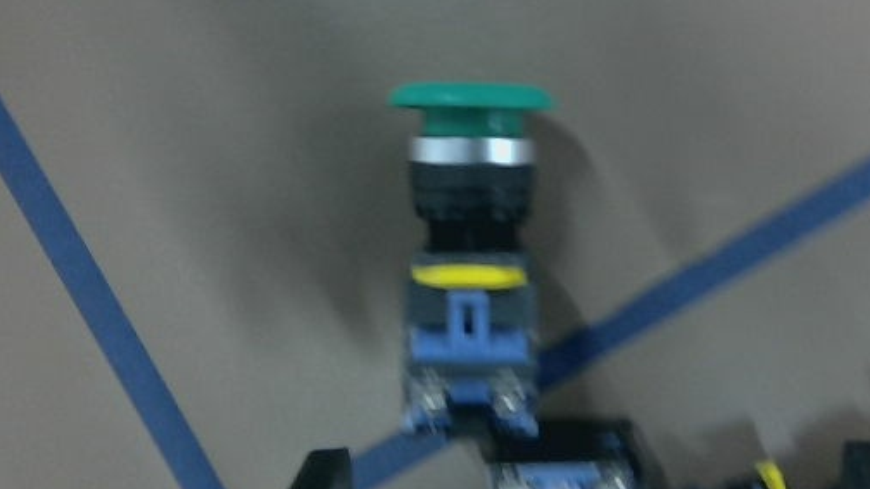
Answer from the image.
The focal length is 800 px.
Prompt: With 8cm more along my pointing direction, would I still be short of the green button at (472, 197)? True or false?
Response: False

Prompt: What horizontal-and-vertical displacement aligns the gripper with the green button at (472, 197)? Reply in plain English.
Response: 2.6cm to the left and 4.8cm up in the gripper's frame.

